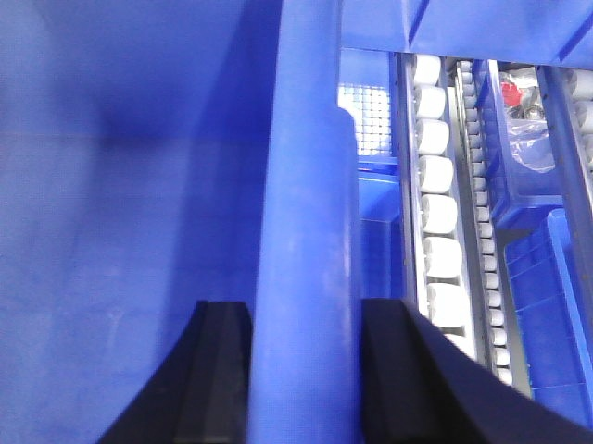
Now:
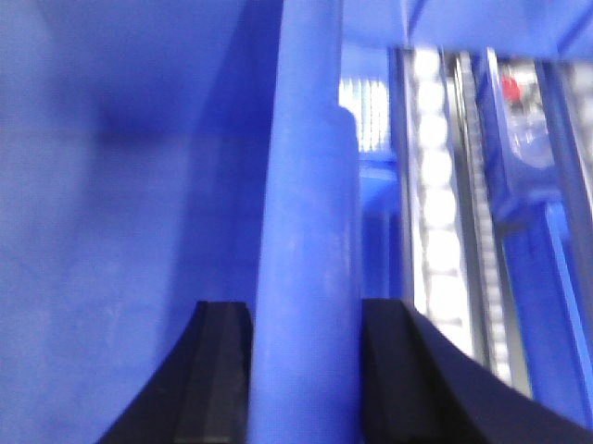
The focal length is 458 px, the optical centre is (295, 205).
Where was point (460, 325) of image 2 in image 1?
[462, 333]
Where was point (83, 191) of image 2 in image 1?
[84, 196]
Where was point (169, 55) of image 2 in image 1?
[170, 60]
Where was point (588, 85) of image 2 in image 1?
[589, 91]
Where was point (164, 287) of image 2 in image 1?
[164, 292]
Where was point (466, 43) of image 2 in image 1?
[467, 47]
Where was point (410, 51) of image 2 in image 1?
[410, 54]
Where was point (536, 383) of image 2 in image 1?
[537, 389]
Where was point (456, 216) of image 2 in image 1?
[457, 223]
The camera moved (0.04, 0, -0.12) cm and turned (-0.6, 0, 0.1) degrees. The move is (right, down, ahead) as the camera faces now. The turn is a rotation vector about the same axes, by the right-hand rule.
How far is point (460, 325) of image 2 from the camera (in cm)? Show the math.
In image 1: (462, 333)
Lens distortion: small
With the camera's turn undone = (462, 333) rotated by (0.6, 0, -0.1) degrees = (462, 328)
Shift in y = 328 - 325 = 3 px, too small to triangulate
Depth ≈ 32.7 cm
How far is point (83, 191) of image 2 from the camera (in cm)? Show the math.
In image 1: (84, 196)
Lens distortion: small
With the camera's turn undone = (84, 196) rotated by (0.6, 0, -0.1) degrees = (84, 192)
Shift in x = 84 - 83 = 1 px, too small to triangulate
Depth ≈ 29.8 cm
